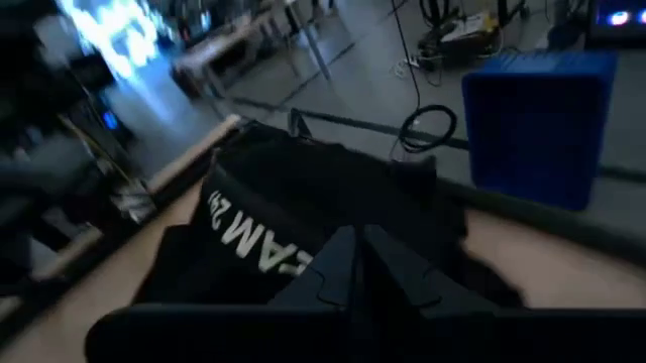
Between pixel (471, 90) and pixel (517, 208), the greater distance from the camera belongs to pixel (471, 90).
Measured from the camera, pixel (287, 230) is 296 millimeters away.
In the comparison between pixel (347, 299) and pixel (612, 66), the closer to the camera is pixel (347, 299).
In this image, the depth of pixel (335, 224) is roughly 288 millimeters.
